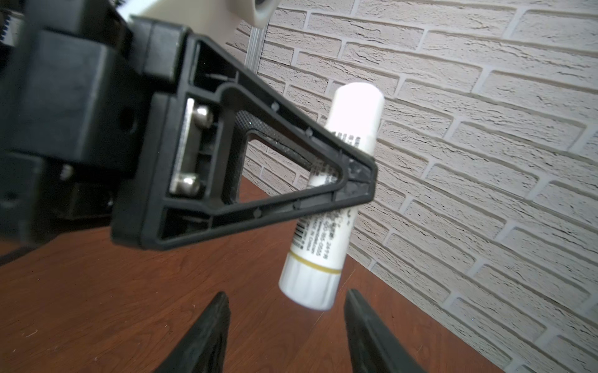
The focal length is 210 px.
> Which way should you move, and how far in each direction, so you point directly at the white cylindrical stick located at column 325, row 258 in inches?
You'd go 0.7 inches to the right and 0.9 inches up.
> Tell me the distance from the camera to the white cylindrical stick located at column 325, row 258. Answer in inches.
I'd say 3.3 inches.
